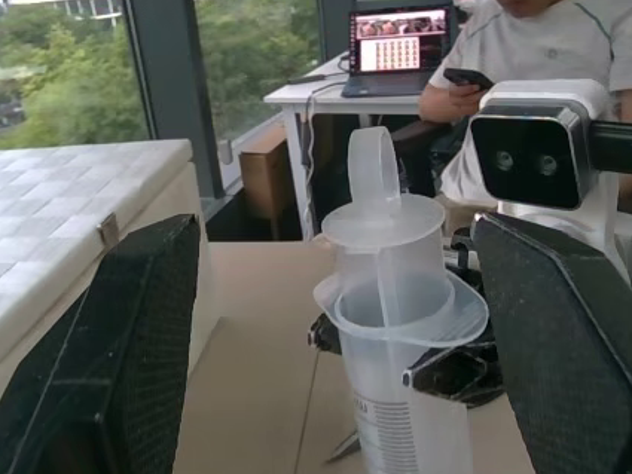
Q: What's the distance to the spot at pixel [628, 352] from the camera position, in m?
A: Approximately 0.064 m.
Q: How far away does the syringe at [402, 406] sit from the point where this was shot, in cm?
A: About 20.6 cm from the camera.
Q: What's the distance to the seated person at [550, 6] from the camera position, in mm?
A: It's 1048 mm away.
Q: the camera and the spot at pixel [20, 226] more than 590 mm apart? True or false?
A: false
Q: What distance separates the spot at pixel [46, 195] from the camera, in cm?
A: 41.9 cm from the camera.
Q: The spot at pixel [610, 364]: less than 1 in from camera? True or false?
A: false
